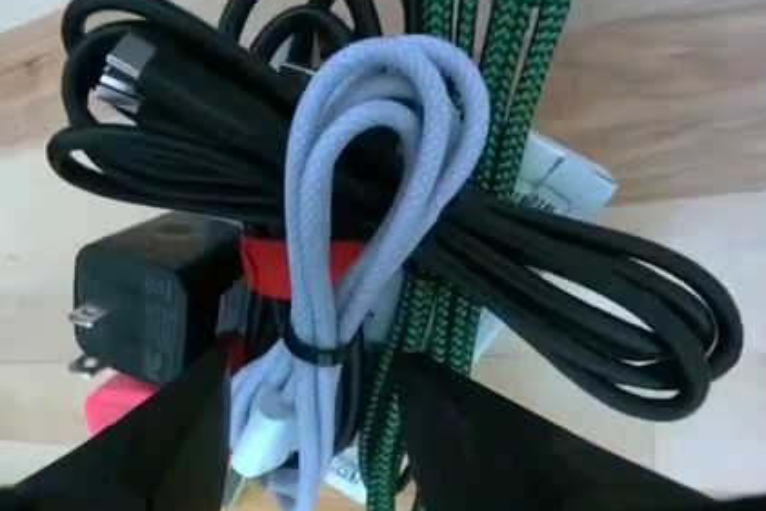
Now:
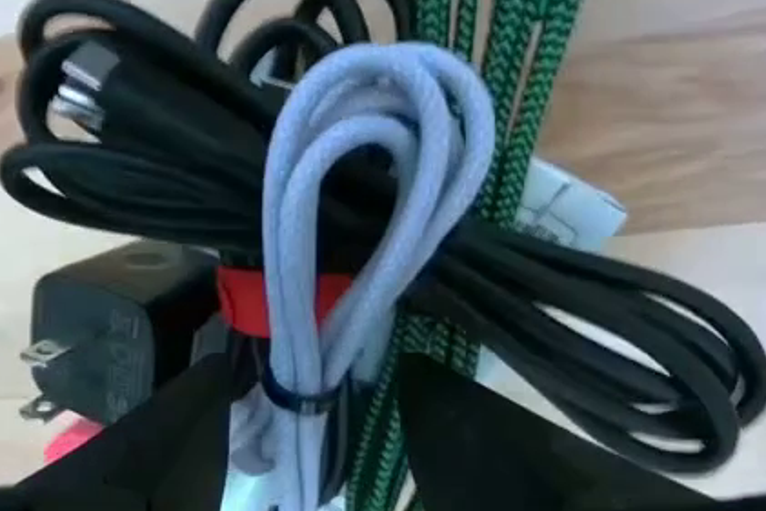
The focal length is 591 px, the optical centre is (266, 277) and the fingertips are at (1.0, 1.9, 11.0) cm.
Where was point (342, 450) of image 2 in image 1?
[354, 401]
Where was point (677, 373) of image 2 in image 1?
[656, 329]
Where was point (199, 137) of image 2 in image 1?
[225, 120]
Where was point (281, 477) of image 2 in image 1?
[300, 423]
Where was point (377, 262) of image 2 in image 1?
[384, 233]
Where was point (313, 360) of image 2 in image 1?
[329, 318]
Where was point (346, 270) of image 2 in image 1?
[358, 238]
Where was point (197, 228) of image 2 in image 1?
[225, 201]
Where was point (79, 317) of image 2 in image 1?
[117, 282]
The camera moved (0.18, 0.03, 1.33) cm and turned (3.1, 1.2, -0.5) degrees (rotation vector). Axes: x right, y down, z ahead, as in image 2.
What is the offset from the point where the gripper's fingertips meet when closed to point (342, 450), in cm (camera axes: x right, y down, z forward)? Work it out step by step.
Match in image 1: (354, 401)
Lens distortion: small
With the camera's turn undone = (354, 401) rotated by (-3.1, -1.2, 0.5) degrees = (341, 435)
Parallax in y = 435 - 450 = -15 px
Pixels from centre = 435 - 277 = 158 px
Depth = (focal length × move down - pixels from centre × move ahead) / parallax = (591 × 0.03 - 158 × 1.33) / (-15) = (17.73 - 210.14) / (-15) = -192.41 / (-15) = 12.8 cm
Right of the camera = (x - centre x) × depth / focal length = (342 - 266) × 12.8 / 591 = 1.6 cm
Down from the camera = (y - centre y) × depth / focal length = (450 - 277) × 12.8 / 591 = 3.7 cm
From the fingertips = (right, down, depth) - fingertips = (1.6, 3.7, 12.8) - (1.0, 1.9, 11.0) = (0.6, 1.8, 1.8) cm
Would closing now pinch that exact spot? no
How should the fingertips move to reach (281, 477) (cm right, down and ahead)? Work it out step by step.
Match in image 1: (300, 423)
Lens distortion: small
With the camera's turn undone = (300, 423) rotated by (-3.1, -1.2, 0.5) degrees = (287, 458)
Parallax in y = 458 - 477 = -19 px
Pixels from centre = 458 - 277 = 181 px
Depth = (focal length × move down - pixels from centre × move ahead) / parallax = (591 × 0.03 - 181 × 1.33) / (-19) = (17.73 - 240.73) / (-19) = -223 / (-19) = 11.7 cm
Right of the camera = (x - centre x) × depth / focal length = (281 - 266) × 11.7 / 591 = 0.3 cm
Down from the camera = (y - centre y) × depth / focal length = (477 - 277) × 11.7 / 591 = 4.0 cm
From the fingertips = (right, down, depth) - fingertips = (0.3, 4.0, 11.7) - (1.0, 1.9, 11.0) = (-0.7, 2.1, 0.7) cm
Would closing now pinch that exact spot? no
